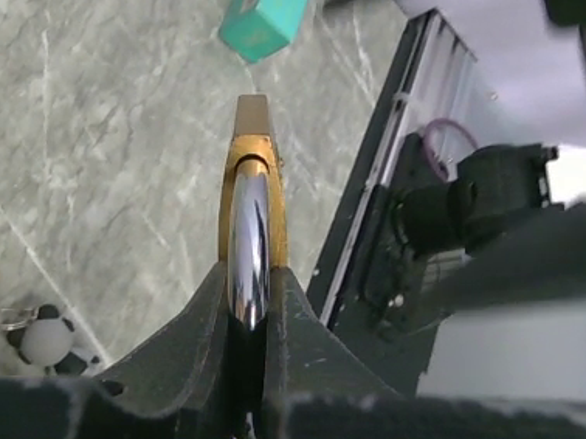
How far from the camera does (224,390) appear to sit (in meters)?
0.077

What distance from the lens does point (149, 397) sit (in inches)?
2.79

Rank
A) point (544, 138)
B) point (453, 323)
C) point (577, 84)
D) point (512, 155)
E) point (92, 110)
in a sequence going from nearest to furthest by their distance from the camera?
point (92, 110), point (512, 155), point (453, 323), point (577, 84), point (544, 138)

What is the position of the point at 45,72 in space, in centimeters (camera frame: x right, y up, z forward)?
(-15.3, 9.1, 37.0)

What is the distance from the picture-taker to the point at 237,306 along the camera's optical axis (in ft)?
0.362

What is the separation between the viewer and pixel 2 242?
333 millimetres

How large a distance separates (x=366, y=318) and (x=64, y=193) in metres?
0.277

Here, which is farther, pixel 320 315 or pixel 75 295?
pixel 320 315

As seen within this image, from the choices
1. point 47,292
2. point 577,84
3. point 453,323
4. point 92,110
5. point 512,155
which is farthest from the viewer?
point 577,84

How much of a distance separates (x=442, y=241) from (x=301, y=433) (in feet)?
1.725

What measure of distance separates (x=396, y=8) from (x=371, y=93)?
13.3cm

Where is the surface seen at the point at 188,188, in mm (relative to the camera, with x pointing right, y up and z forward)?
(-74, 22, 427)

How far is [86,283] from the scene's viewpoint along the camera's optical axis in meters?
0.362

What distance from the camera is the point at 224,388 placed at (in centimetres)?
7.7

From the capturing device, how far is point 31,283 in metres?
0.340

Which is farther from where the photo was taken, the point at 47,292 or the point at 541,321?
the point at 541,321

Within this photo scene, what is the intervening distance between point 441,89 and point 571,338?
0.375 m

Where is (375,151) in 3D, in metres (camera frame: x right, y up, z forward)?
(0.081, 0.067, 0.594)

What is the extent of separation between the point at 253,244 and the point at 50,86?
30.6 centimetres

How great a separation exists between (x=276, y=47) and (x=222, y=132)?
8.1 centimetres

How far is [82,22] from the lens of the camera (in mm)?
394

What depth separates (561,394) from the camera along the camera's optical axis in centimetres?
74.9

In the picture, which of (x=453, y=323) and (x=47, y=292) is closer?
(x=47, y=292)
